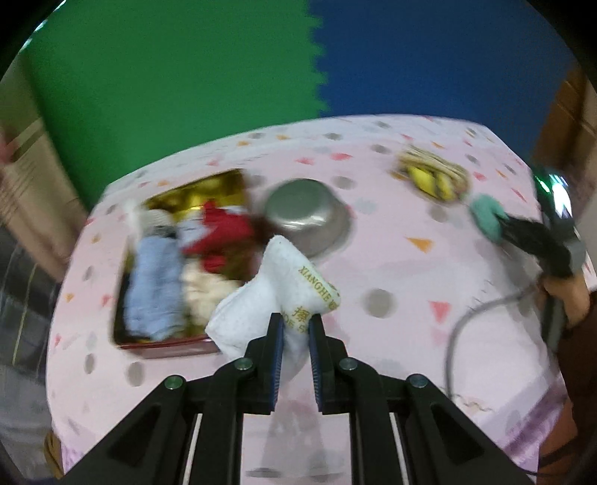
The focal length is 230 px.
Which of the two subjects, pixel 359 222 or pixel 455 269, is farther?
pixel 359 222

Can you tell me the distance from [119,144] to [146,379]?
588 millimetres

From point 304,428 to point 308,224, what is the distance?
20.4 centimetres

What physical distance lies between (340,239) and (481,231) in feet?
0.730

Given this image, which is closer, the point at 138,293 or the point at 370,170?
the point at 138,293

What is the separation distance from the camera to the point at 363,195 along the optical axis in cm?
31.4

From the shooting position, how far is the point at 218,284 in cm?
21.8

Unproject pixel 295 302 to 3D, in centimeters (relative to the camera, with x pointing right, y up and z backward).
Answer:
(0.0, -2.4, -12.0)

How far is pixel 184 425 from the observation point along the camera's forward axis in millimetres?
51

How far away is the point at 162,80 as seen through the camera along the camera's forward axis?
340 mm

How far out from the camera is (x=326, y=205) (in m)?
0.254

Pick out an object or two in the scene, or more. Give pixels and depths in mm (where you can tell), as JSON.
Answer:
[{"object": "upturned steel bowl", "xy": [306, 212], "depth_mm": 250}, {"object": "grey cable", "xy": [453, 336]}, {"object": "red cloth", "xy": [220, 231], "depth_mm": 207}, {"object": "red-and-gold tin box", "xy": [163, 343], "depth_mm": 178}, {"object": "light blue cloth", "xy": [153, 287], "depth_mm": 199}, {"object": "scrunchie", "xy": [485, 212], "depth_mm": 243}]

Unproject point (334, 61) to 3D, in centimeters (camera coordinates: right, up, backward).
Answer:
(9.0, 44.0, -37.0)

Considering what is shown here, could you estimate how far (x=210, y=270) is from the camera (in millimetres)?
221

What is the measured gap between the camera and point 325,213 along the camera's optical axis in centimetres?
25.0

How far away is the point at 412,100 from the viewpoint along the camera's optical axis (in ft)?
1.440

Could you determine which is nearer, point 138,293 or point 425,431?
point 425,431

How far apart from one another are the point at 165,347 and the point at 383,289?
9.00 inches
